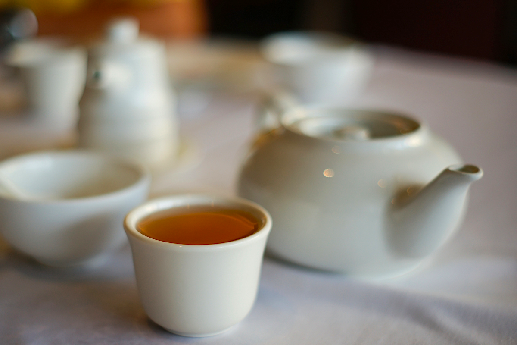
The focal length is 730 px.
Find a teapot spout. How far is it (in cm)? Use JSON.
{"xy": [430, 212], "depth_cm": 40.2}
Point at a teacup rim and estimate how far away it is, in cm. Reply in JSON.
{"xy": [143, 213], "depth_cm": 39.3}
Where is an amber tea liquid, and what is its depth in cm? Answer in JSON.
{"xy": [199, 225], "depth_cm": 38.6}
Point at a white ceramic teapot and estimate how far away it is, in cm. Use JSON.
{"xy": [356, 189], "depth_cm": 40.9}
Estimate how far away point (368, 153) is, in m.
0.416
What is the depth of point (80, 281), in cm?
42.9
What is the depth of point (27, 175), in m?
0.465
